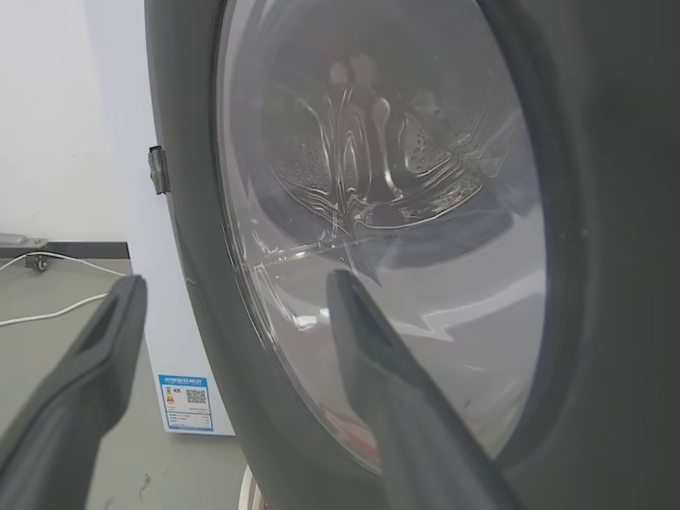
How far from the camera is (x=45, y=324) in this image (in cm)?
90.8

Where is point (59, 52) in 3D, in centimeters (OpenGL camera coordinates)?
(-60.9, 44.6, -89.6)

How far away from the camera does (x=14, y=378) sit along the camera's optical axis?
2.514 feet

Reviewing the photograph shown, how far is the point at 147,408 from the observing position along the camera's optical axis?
0.727 m

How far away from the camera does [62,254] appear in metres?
1.145

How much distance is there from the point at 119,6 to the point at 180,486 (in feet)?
1.976

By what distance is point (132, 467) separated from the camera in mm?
632

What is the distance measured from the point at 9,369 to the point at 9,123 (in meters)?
0.586

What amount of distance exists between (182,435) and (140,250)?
34.6cm

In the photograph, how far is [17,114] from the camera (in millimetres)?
952

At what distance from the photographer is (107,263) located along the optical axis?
113.6 cm

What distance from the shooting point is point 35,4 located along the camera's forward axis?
0.844 metres

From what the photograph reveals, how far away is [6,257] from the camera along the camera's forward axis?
3.660ft

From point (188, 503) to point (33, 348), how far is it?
1.681 ft

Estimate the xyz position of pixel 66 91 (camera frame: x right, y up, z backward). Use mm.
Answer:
(-617, 374, -939)

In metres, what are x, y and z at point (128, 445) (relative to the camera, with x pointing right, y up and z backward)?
(-0.327, -0.299, -0.662)
